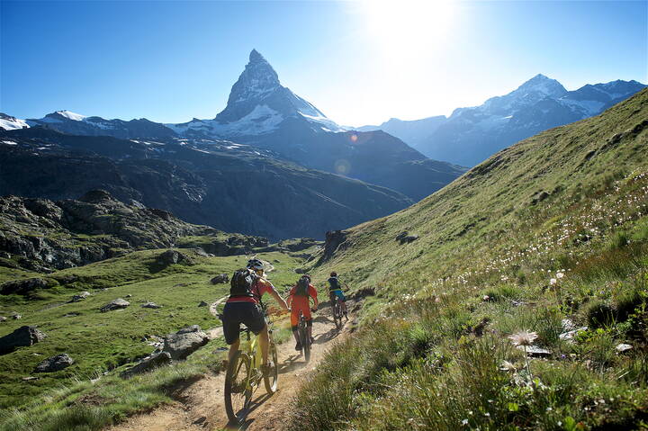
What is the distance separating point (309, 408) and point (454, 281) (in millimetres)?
10109

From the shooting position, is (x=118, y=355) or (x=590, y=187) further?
(x=118, y=355)

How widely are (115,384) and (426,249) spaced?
81.9ft

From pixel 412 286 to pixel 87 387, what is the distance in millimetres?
17567

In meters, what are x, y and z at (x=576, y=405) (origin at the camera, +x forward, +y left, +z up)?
(2.34, -2.00, -1.51)

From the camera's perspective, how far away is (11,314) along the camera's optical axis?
152 feet

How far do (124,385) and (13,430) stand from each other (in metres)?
3.33

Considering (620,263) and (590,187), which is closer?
(620,263)

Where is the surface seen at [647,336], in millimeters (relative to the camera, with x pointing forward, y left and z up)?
(3402, -3742, -1395)

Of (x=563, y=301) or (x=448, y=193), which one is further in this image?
(x=448, y=193)

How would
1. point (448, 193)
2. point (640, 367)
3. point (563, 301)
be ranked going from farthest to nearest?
point (448, 193) > point (563, 301) > point (640, 367)

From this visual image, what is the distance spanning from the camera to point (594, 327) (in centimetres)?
421

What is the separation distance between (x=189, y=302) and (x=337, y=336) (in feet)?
135

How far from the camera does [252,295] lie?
784cm

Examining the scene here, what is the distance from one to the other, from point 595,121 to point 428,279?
1459 inches

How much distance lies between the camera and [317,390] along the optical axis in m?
5.29

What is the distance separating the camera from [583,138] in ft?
103

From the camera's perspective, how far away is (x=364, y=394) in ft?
15.6

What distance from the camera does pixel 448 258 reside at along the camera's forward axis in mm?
20922

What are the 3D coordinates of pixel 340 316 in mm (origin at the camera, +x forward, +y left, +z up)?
(17953, -1016, -6151)

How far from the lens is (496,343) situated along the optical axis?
3.92 meters

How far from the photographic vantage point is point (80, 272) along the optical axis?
244 ft

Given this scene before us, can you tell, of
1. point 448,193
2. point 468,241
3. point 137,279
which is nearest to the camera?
point 468,241
